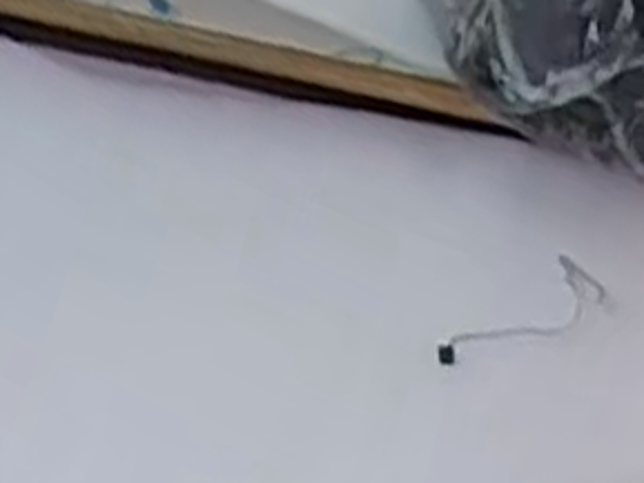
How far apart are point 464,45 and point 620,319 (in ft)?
0.523

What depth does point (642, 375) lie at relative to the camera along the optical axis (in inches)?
30.64

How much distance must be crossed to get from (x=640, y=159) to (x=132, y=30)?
281 millimetres

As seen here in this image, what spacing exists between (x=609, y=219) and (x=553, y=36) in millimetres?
96

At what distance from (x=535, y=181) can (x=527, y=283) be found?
0.207 ft

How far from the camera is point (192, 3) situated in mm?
870

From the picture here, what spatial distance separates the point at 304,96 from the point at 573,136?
0.499 feet

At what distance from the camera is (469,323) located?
0.765m

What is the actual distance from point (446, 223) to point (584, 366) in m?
0.099

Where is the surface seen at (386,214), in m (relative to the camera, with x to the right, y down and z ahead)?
(0.031, -0.013, 0.794)

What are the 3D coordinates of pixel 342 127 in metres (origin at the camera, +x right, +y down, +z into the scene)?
(0.010, -0.059, 0.856)

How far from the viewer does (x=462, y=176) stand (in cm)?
82.1

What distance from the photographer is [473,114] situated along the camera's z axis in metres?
0.835

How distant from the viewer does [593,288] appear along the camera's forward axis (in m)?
0.793

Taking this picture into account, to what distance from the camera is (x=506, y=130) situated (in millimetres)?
828

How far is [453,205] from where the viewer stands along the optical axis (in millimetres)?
806

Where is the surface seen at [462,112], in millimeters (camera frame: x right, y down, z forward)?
(72, -66, 837)

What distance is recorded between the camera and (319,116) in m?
0.867
